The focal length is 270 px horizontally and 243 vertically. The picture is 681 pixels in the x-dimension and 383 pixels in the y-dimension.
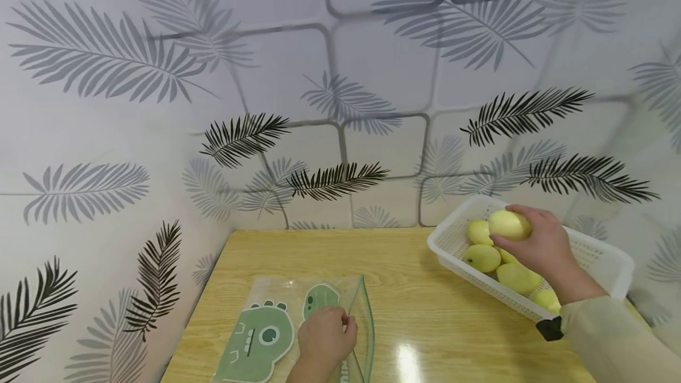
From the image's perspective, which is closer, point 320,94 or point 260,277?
point 320,94

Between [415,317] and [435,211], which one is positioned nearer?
[415,317]

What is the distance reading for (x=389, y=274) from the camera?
0.708 meters

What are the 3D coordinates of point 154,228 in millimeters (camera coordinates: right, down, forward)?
(-395, 86, 587)

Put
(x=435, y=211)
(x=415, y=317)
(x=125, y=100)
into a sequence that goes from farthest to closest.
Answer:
(x=435, y=211), (x=415, y=317), (x=125, y=100)

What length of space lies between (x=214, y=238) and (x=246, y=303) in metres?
0.238

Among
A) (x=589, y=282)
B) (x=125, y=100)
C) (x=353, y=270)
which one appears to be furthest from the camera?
(x=353, y=270)

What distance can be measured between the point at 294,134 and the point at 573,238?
692 millimetres

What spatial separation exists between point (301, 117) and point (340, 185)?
0.236 meters

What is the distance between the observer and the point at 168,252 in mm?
629

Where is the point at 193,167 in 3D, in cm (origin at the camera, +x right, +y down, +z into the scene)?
(-35.6, -6.8, 67.4)

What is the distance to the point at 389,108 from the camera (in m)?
0.575

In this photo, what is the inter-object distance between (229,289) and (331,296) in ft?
0.927

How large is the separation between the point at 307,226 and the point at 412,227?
323 millimetres

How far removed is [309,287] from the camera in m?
0.688

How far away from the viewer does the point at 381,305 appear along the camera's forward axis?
0.647 meters

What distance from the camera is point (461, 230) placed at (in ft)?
2.432

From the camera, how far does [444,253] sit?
0.625 m

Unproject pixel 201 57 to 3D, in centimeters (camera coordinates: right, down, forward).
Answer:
(-25.2, -27.4, 50.3)

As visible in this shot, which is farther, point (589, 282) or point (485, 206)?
point (485, 206)

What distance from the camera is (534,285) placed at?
59.2cm

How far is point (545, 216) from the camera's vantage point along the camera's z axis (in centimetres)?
47.8

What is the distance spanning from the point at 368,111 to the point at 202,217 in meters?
0.524
